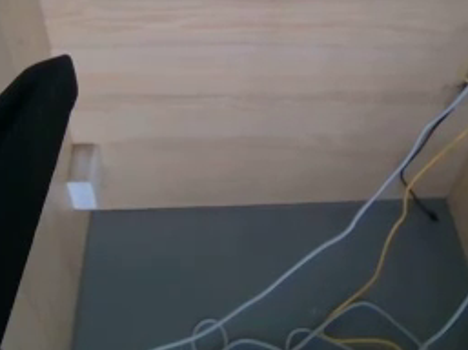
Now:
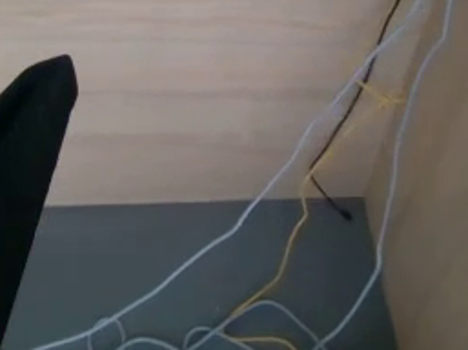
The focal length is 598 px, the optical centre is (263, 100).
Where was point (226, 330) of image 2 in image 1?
[326, 332]
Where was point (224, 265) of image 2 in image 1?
[319, 267]
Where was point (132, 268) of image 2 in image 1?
[228, 271]
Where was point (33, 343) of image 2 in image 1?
[139, 345]
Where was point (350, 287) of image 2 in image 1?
[445, 288]
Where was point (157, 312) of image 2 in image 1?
[257, 314]
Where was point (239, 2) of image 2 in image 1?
[355, 7]
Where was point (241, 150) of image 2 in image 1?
[335, 153]
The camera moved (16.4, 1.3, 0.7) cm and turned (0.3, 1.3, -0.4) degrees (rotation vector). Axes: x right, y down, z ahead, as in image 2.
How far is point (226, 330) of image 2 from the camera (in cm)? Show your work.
In image 1: (326, 332)
Lens distortion: small
Corrected for the turn = (326, 332) rotated by (-0.3, -1.3, 0.4) degrees = (311, 336)
Parallax in x = 311 - 226 = 85 px
Pixels from centre = 311 - 263 = 48 px
Depth = (focal length · move right - pixels from centre · move ahead) / parallax = (598 · 16.4 - 48 · 0.7) / 85 = (9807.2 - 33.6) / 85 = 9773.6 / 85 = 115.0 cm
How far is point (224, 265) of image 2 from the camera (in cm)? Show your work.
In image 1: (319, 267)
Lens distortion: small
Corrected for the turn = (319, 267) rotated by (-0.3, -1.3, 0.4) degrees = (304, 270)
Parallax in x = 304 - 224 = 80 px
Pixels from centre = 304 - 263 = 41 px
Depth = (focal length · move right - pixels from centre · move ahead) / parallax = (598 · 16.4 - 41 · 0.7) / 80 = (9807.2 - 28.7) / 80 = 9778.5 / 80 = 122.2 cm
